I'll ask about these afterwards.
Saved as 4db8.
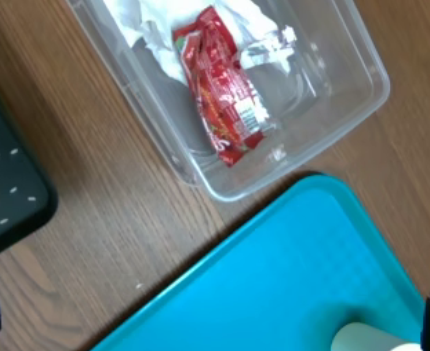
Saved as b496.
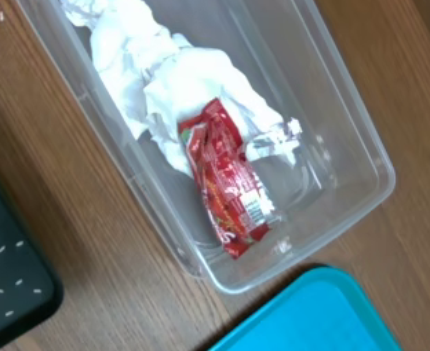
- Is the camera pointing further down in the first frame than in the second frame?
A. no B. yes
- B.
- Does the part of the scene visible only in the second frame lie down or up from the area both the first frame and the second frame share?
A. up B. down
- A.
